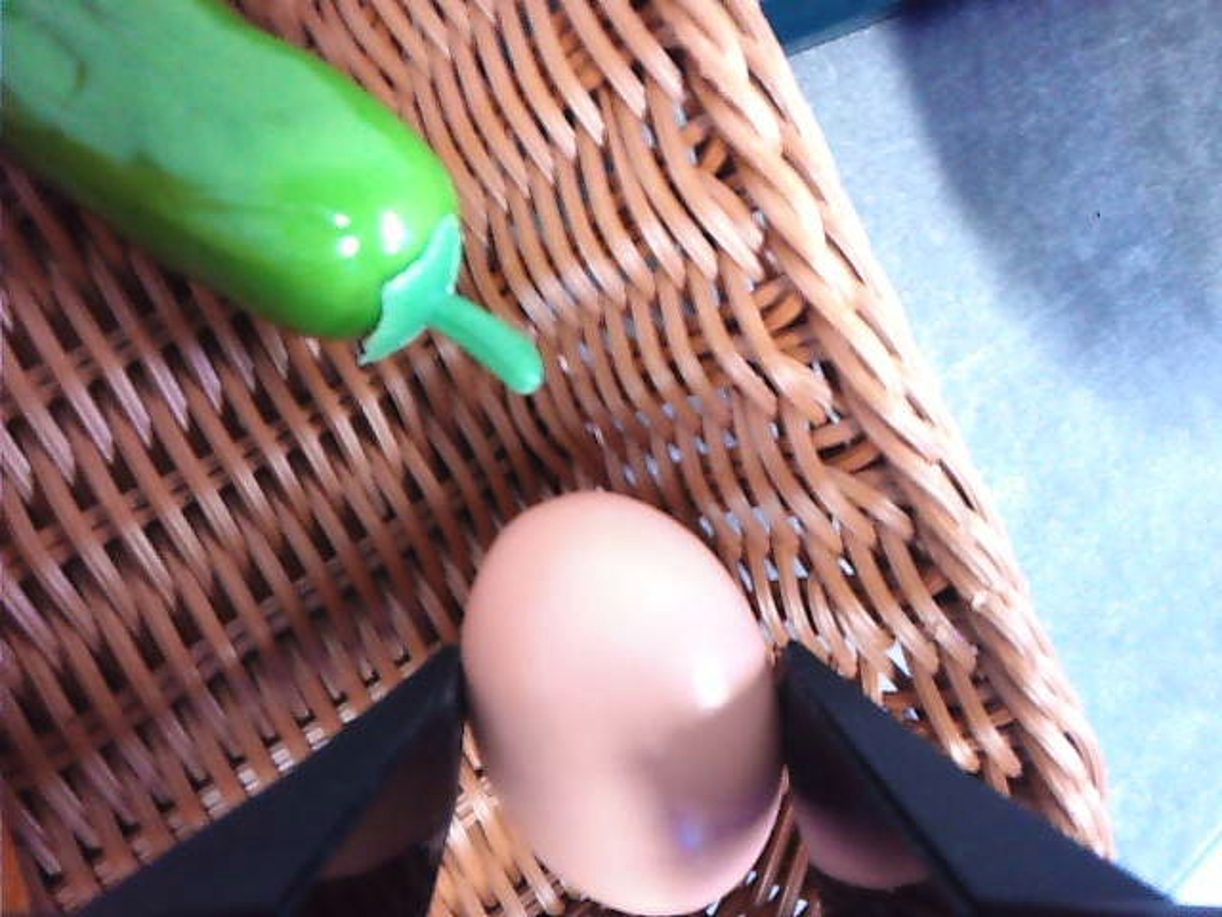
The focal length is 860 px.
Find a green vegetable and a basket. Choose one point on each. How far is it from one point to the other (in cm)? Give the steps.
Green vegetable: pixel (220, 165), depth ≈ 10.0 cm
Basket: pixel (841, 442), depth ≈ 11.8 cm
Difference in the image plane ≈ 8.2 cm
Depth difference = 11.8 − 10.0 = 1.8 cm
Distance = √(difference in the image plane² + depth difference²) = √(8.2² + 1.8²) = 8.4 cm
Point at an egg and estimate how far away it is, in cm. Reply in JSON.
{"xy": [619, 696], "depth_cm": 11.0}
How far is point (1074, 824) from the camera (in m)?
0.12
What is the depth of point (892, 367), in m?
0.11
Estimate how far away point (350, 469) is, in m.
0.14
